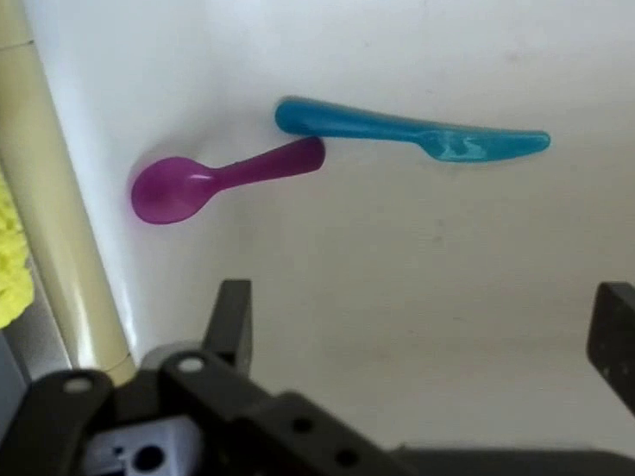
<question>In three-dimensional space, how far apart are the spot at [96, 307] and the spot at [276, 152]? A rough figure will do. Say it as you would aloud.</question>
<answer>sixteen centimetres</answer>
<question>Please give distance of the spot at [255, 98] from the spot at [307, 92]. A rough figure will do. Say it as you would aloud.</question>
<answer>three centimetres</answer>
<question>Give the pixel coordinates of the blue knife. Not visible? Then just say "absent".</question>
<answer>[414, 129]</answer>
